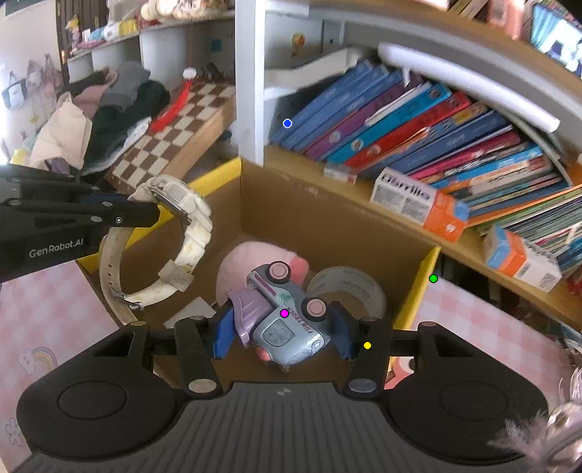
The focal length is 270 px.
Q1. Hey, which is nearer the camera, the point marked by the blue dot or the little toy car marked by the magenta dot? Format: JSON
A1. {"result": "little toy car marked by the magenta dot"}

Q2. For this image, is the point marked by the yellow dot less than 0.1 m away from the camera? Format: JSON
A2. {"result": true}

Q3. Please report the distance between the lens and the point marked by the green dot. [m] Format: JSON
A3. {"result_m": 0.333}

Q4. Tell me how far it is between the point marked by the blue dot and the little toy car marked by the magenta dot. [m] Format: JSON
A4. {"result_m": 0.406}

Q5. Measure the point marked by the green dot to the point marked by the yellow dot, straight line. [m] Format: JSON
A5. {"result_m": 0.317}

